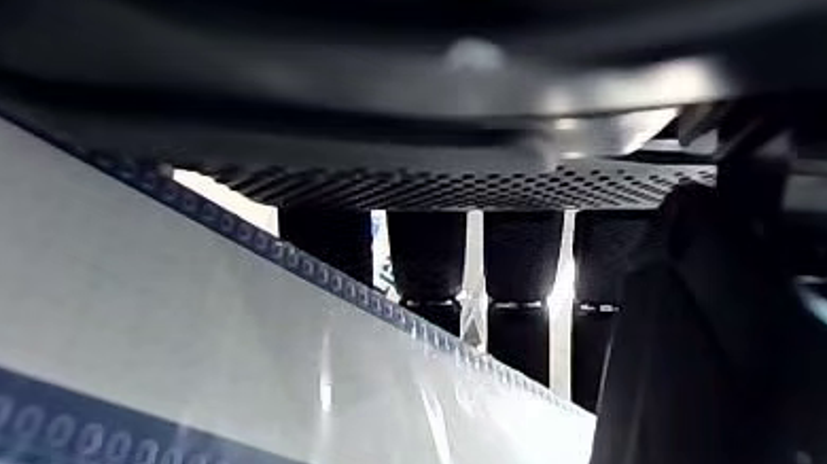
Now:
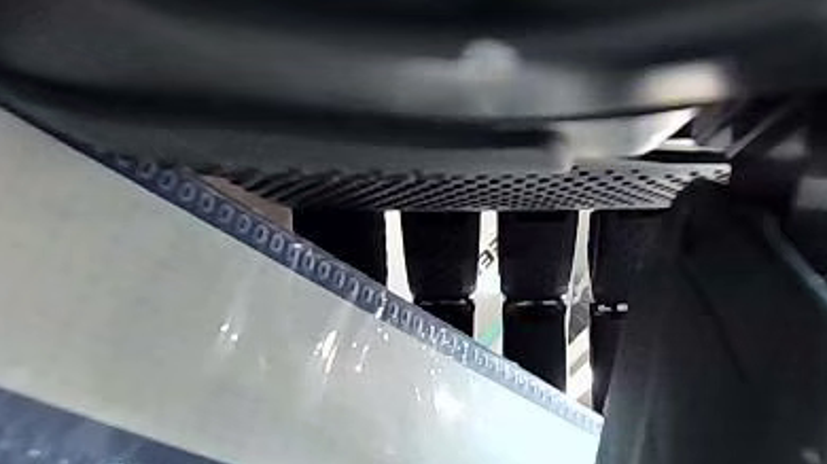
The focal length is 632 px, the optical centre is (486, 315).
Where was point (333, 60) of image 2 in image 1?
moved
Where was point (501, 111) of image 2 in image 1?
moved
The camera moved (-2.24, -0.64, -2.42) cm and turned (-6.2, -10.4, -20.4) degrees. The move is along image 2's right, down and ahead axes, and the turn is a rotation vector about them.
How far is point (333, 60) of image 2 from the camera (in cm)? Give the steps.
Same point in image 1: it moved, so can't triangulate
Depth ≈ 4.9 cm
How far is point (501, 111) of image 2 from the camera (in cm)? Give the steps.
Same point in image 1: it moved, so can't triangulate
Depth ≈ 5.3 cm
